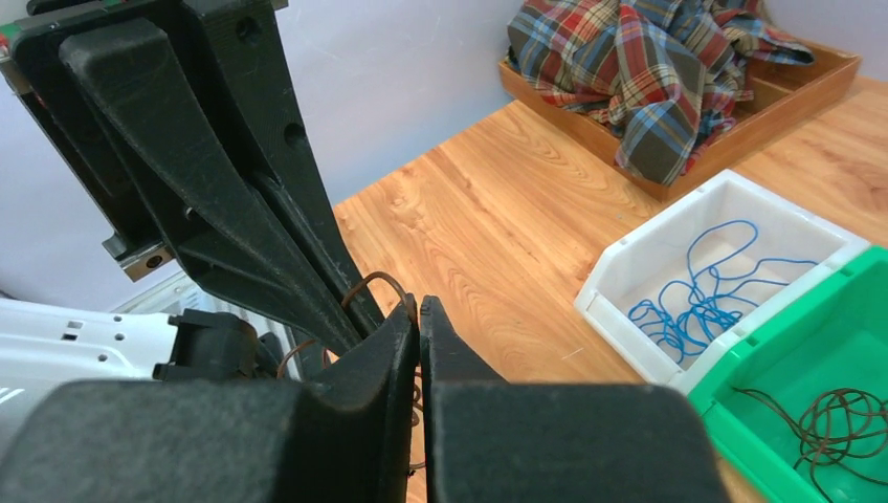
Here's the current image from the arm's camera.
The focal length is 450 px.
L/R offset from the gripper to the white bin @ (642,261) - 192 mm to the right.
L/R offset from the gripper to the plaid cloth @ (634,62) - 200 mm to the right.
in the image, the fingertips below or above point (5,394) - Above.
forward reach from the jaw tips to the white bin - 177 mm.
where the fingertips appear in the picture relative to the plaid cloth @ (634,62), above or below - Below.
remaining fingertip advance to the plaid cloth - 353 mm.
